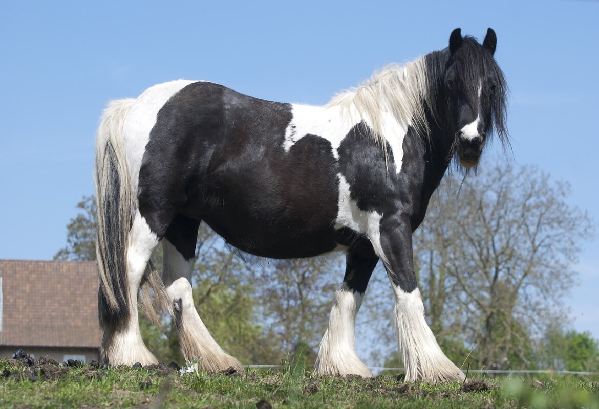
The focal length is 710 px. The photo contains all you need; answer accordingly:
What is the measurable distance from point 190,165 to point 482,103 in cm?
256

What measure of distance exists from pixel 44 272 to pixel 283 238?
113 feet

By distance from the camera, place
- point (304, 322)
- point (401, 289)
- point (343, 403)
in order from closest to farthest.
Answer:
1. point (343, 403)
2. point (401, 289)
3. point (304, 322)

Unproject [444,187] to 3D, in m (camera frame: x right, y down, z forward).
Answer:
(5.45, -0.64, 26.64)

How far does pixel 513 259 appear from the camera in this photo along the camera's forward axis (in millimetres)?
33625

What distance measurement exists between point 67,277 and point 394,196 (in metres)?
34.2

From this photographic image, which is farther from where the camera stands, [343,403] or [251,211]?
[251,211]

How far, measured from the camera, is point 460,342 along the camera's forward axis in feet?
106

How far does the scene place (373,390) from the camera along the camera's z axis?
15.9 feet

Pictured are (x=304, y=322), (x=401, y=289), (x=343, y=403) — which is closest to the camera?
(x=343, y=403)

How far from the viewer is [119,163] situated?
244 inches

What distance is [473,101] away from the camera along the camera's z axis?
600cm

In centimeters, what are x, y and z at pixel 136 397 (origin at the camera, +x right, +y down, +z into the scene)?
(-97, 115, 423)

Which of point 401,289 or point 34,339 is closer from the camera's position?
point 401,289

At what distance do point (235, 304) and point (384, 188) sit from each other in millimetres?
30783

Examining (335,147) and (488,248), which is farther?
(488,248)

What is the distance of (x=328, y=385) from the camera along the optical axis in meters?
5.11

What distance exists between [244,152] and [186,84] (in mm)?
931

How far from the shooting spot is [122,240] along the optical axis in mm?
6082

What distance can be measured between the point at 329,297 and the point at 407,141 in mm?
26652

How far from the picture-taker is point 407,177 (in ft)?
20.1

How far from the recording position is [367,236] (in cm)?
618

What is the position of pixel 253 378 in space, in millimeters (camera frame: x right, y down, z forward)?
(-340, 1278, 5207)
